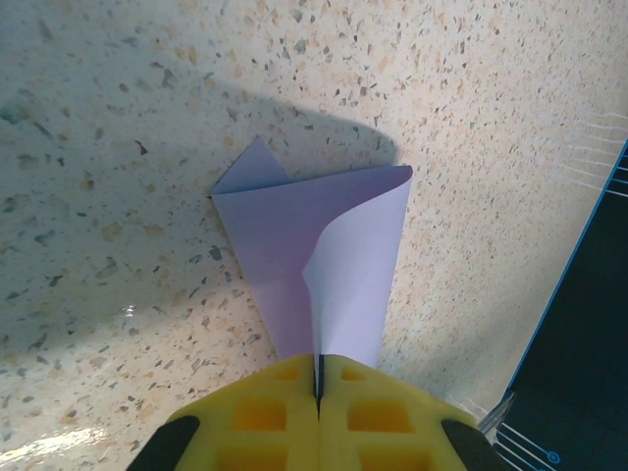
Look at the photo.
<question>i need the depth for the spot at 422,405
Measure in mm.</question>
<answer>Close to 66 millimetres.</answer>
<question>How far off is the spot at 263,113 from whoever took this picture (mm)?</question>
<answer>Its depth is about 97 millimetres.</answer>
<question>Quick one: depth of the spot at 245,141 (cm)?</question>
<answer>Estimated at 9.7 centimetres.</answer>
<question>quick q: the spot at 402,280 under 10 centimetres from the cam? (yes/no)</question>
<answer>No.</answer>
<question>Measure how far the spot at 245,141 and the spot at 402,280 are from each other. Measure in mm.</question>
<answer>119 millimetres or so.</answer>
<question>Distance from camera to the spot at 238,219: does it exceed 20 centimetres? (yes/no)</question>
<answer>No.</answer>
